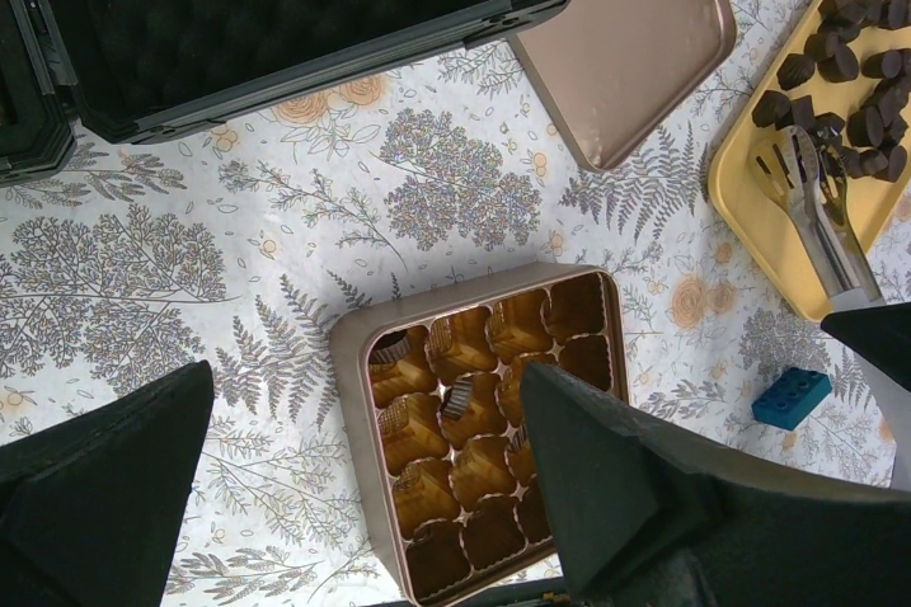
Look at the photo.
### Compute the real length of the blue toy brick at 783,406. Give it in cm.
6.9 cm.

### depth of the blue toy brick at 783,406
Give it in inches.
19.4 in.

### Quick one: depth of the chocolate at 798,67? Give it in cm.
46.0 cm.

